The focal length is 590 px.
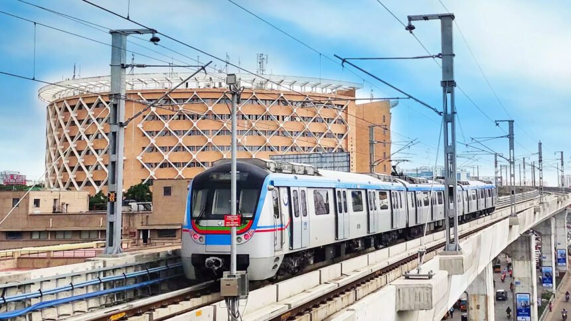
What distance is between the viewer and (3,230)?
56031mm

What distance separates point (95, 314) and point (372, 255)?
10925mm

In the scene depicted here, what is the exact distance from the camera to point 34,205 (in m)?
58.8

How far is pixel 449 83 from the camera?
770 inches

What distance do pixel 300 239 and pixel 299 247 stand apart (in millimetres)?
225

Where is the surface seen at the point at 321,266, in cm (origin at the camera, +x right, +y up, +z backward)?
(123, -366, -2050)

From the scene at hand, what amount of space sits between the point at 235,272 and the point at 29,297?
175 inches

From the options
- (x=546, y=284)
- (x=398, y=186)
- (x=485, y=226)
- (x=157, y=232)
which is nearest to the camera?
(x=398, y=186)

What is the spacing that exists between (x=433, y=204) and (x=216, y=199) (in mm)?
22579

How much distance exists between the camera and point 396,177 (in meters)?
32.1

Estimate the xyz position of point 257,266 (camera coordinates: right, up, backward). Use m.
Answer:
(-0.68, -2.63, -14.65)

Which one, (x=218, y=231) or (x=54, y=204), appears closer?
(x=218, y=231)

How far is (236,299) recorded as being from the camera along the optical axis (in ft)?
36.8

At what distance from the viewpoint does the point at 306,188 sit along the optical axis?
17328mm

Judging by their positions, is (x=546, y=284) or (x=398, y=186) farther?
(x=546, y=284)

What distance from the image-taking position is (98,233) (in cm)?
5378

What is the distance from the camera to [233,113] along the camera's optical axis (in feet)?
40.3

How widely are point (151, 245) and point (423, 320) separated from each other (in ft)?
76.2

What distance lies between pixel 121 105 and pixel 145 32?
89.3 inches

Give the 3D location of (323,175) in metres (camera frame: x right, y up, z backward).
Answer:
(1.27, -0.50, -19.67)

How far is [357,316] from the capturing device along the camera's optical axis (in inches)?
470

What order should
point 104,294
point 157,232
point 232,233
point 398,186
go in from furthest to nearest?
point 157,232 → point 398,186 → point 104,294 → point 232,233
